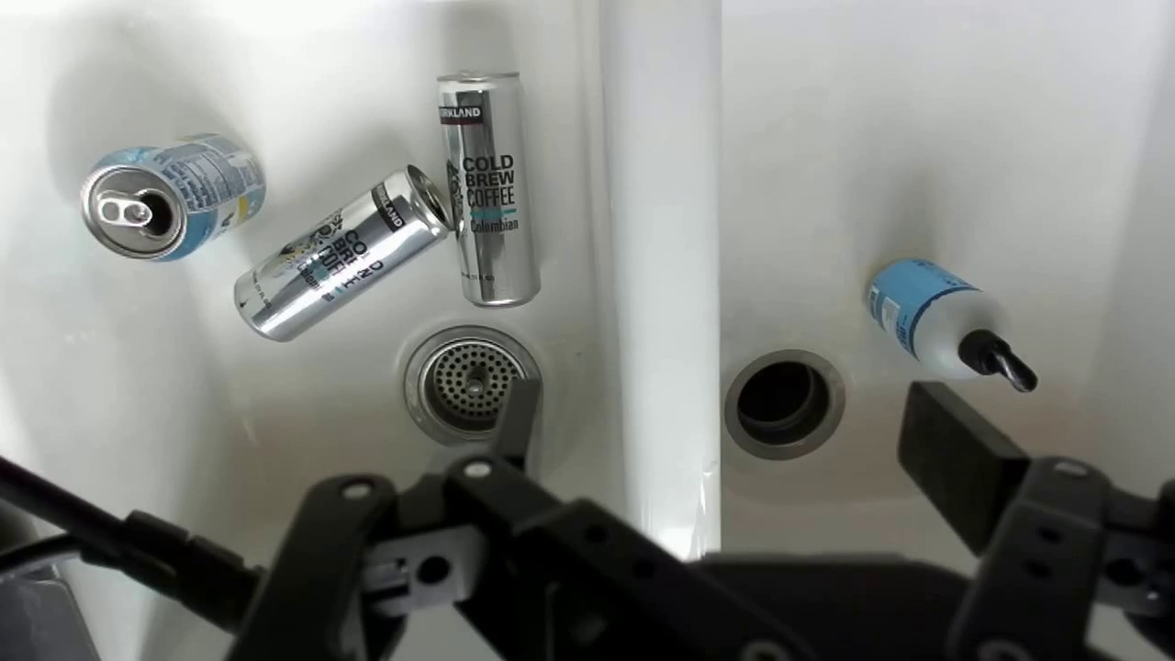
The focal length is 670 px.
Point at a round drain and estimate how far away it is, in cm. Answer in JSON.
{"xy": [466, 364], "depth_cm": 55.9}
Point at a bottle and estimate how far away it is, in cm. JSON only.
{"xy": [932, 310], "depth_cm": 48.5}
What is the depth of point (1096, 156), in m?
0.550
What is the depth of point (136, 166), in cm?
41.0
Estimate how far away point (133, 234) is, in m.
0.423
